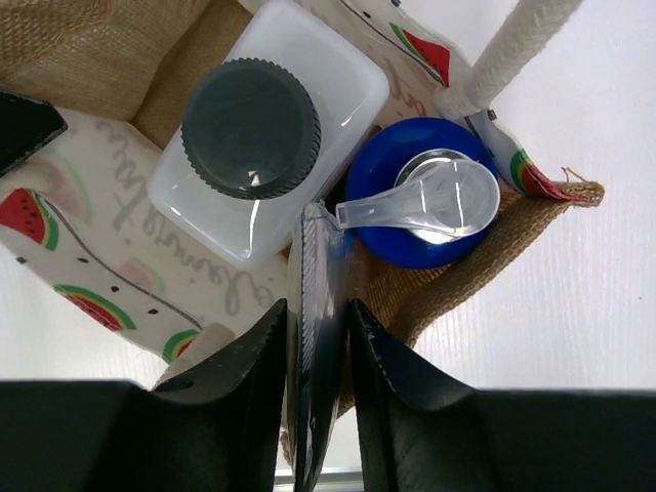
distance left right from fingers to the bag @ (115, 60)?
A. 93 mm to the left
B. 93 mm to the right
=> A
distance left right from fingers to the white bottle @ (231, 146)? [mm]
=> 20 mm to the left
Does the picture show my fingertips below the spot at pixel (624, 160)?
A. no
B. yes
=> B
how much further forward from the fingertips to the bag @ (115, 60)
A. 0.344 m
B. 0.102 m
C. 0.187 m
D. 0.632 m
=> B
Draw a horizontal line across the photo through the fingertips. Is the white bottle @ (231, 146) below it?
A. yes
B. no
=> B
